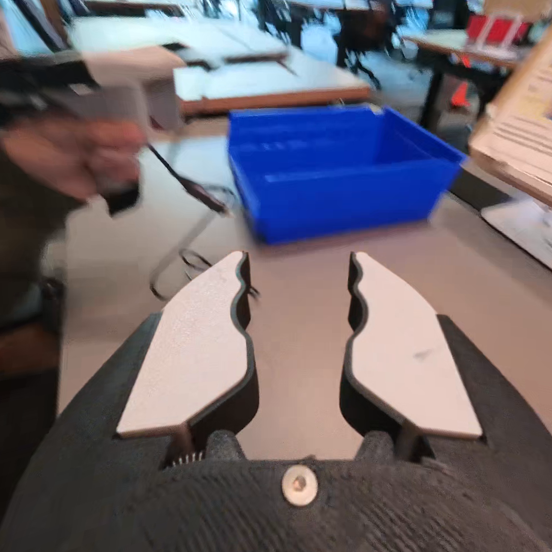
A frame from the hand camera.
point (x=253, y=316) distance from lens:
32.7 cm
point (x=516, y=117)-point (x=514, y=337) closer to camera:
Point (x=514, y=337)
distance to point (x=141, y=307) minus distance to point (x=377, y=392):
26.8 cm
